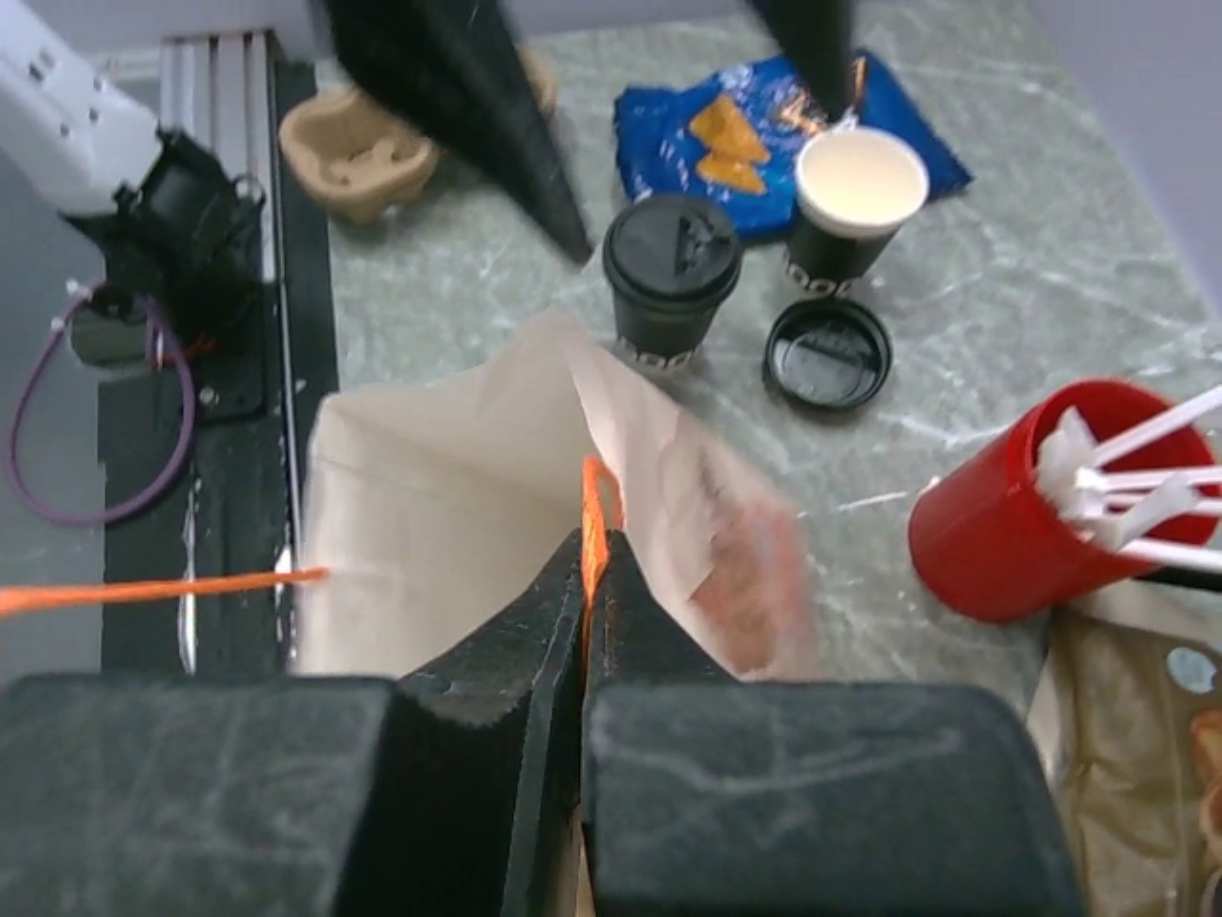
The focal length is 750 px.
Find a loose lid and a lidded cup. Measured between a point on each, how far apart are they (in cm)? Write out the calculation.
Loose lid: at (827, 356), depth ≈ 57.3 cm
Lidded cup: at (669, 277), depth ≈ 46.5 cm
Difference across the image ≈ 13.2 cm
Depth difference = 57.3 − 46.5 = 10.8 cm
Straight-line distance = √(difference across the image² + depth difference²) = √(13.2² + 10.8²) = 17.1 cm
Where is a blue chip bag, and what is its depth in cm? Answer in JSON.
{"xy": [745, 119], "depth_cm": 64.5}
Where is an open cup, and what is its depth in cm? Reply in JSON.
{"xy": [856, 207], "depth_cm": 50.7}
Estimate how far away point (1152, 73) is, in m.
0.646
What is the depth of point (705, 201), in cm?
48.6
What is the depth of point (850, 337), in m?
0.578
